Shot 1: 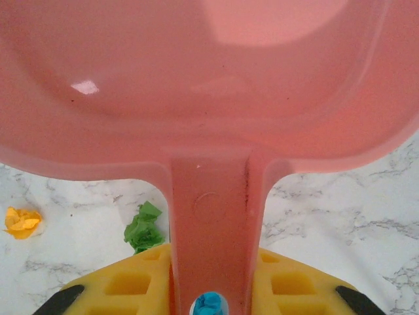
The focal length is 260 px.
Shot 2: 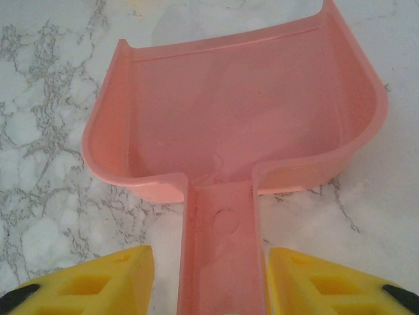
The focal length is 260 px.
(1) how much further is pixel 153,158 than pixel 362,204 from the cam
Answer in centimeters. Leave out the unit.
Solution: 3.1
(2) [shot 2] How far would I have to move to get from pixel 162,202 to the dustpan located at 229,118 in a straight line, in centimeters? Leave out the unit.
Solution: 5.9
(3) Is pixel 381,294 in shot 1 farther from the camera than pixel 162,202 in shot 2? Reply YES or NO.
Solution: YES
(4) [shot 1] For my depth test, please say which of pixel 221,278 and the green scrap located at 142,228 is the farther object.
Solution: green scrap located at 142,228
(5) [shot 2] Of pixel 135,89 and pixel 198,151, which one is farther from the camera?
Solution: pixel 135,89
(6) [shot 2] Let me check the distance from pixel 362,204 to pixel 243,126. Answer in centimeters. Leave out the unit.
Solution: 6.7
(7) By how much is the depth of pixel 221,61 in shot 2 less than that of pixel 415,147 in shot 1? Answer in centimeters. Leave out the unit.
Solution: 13.0
